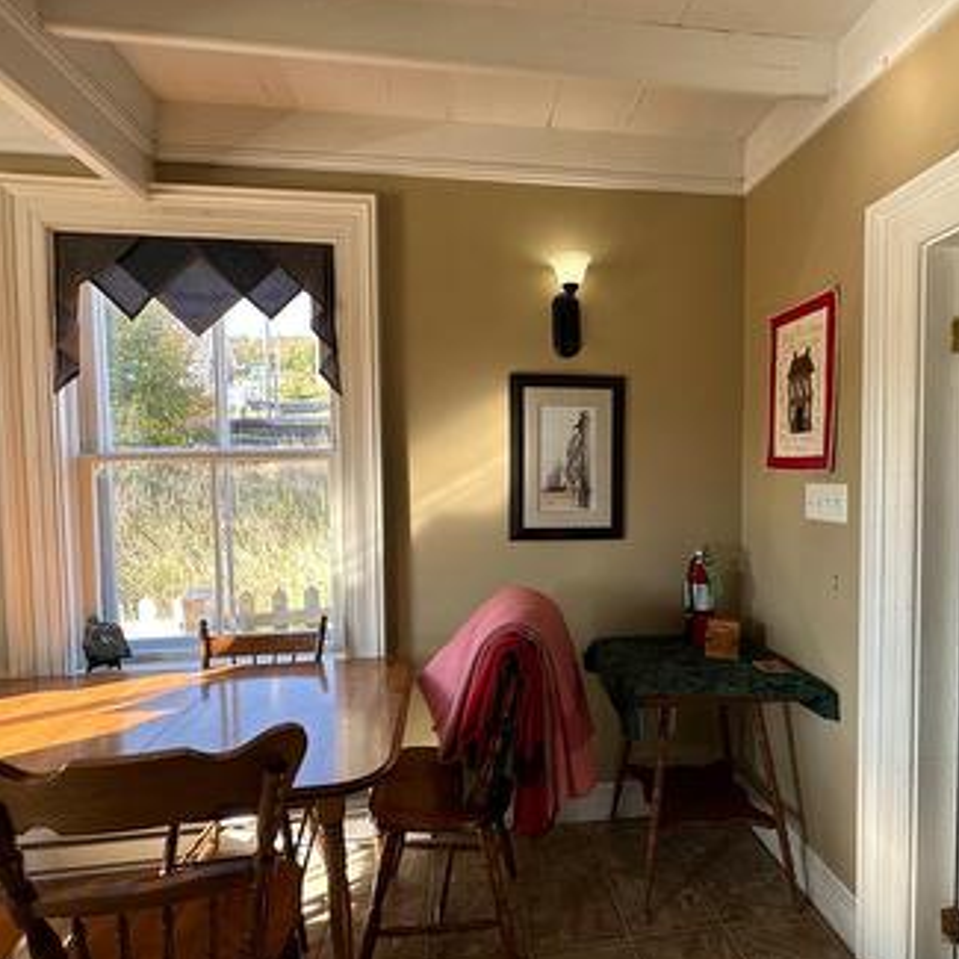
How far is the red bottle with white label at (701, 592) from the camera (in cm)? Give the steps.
Opposite edges: (699, 549), (699, 647)
True size: about 37.2 cm
Apparent size = 647 - 549 = 98 px
Focal length: about 640 px
Depth = focal length * true size / apparent size = 640 * 37.2 / 98 = 242.9 cm
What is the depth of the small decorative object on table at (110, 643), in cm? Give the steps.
Opposite edges: (93, 615), (93, 671)
True size: about 20.1 cm
Apparent size = 671 - 615 = 56 px
Depth = focal length * true size / apparent size = 640 * 20.1 / 56 = 229.7 cm
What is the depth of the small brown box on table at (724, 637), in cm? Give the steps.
Opposite edges: (722, 616), (722, 659)
True size: about 15.2 cm
Apparent size = 659 - 616 = 43 px
Depth = focal length * true size / apparent size = 640 * 15.2 / 43 = 226.2 cm
